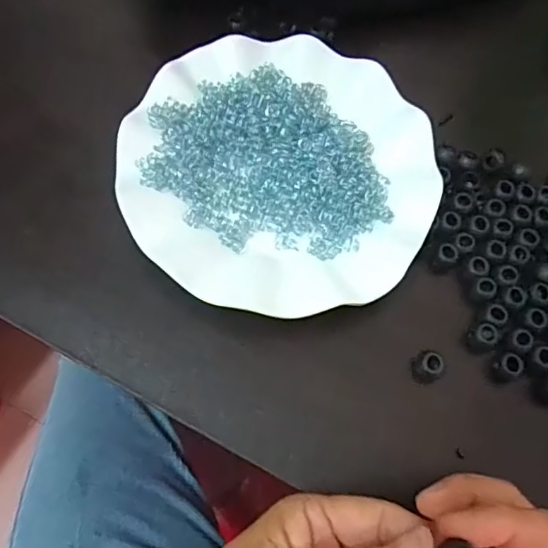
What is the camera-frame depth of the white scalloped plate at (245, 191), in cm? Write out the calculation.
Edge pixels: (115, 179), (443, 179)
Physical size across the line of sight ~ 19.7 cm
Apparent size = 443 - 115 = 328 px
Focal length ~ 530 px
Depth = focal length * physical size / apparent size = 530 * 19.7 / 328 = 31.8 cm
